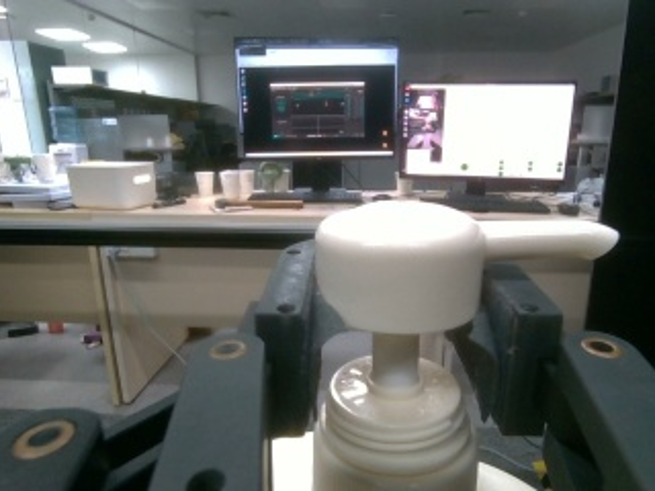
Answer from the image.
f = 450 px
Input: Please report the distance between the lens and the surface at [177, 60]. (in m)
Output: 4.56
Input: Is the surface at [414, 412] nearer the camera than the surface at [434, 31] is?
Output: yes
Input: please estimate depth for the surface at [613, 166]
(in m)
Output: 0.95
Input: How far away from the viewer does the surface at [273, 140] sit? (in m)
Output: 1.76
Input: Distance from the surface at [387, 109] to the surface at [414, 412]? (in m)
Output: 1.73
